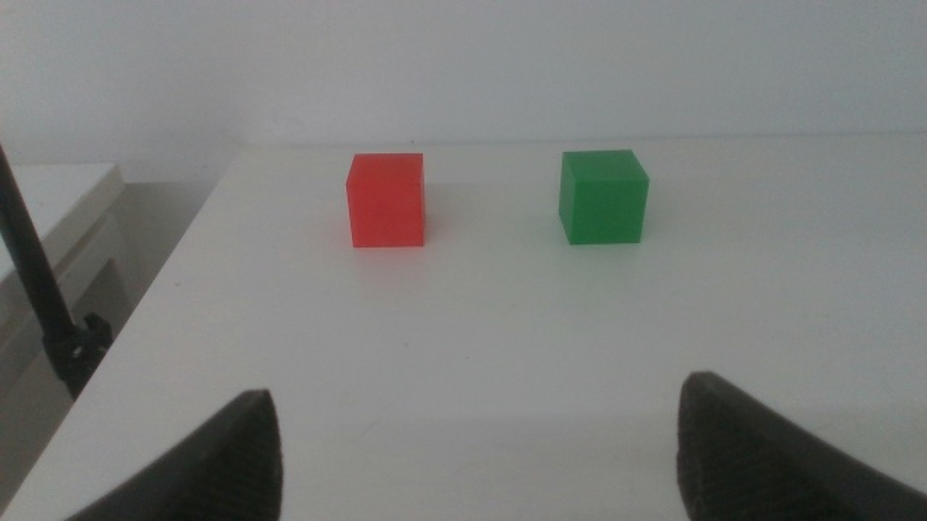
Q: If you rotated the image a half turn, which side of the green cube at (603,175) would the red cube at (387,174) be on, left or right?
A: right
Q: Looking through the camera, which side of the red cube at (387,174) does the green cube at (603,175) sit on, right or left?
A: right
